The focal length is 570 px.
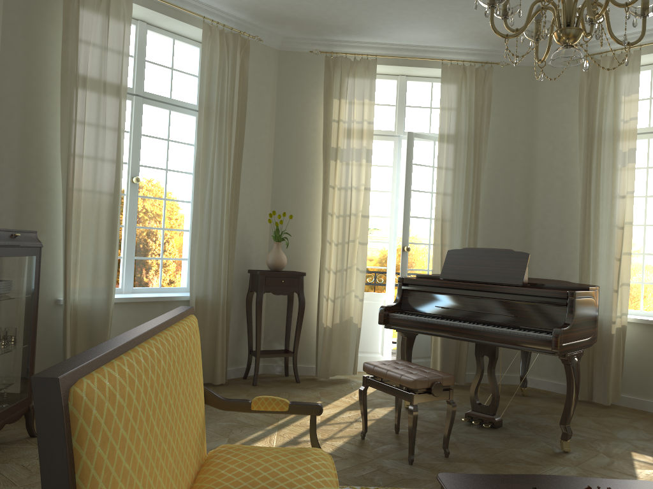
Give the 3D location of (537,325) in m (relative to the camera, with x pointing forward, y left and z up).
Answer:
(4.07, -1.52, -0.59)

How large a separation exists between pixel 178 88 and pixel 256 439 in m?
3.47

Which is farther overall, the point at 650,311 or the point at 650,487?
the point at 650,311

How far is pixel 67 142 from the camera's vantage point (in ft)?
14.2

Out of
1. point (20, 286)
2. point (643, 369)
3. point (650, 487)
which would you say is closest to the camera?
point (650, 487)

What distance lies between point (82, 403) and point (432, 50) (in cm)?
578

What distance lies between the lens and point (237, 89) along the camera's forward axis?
5.50 m

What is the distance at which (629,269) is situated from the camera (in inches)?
209

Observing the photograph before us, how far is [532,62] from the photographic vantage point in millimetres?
6168

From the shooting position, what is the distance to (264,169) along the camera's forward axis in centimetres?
601

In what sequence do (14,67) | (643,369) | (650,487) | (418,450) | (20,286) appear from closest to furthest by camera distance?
(650,487) → (20,286) → (418,450) → (14,67) → (643,369)

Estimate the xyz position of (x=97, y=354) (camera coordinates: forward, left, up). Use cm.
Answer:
(127, 52, -25)

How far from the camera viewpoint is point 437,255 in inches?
235

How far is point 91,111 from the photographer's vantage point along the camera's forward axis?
4484 mm

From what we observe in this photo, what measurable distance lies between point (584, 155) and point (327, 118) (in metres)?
2.60

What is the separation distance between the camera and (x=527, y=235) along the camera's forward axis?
6177 millimetres

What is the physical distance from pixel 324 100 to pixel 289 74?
1.77 ft

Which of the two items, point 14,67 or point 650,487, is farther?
point 14,67

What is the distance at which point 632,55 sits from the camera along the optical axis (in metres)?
5.39

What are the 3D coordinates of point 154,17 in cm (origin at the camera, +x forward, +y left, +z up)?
(516, 158, 208)

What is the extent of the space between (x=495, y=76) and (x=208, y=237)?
356cm

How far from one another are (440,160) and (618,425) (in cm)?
298

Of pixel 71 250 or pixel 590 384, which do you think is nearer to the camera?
pixel 71 250
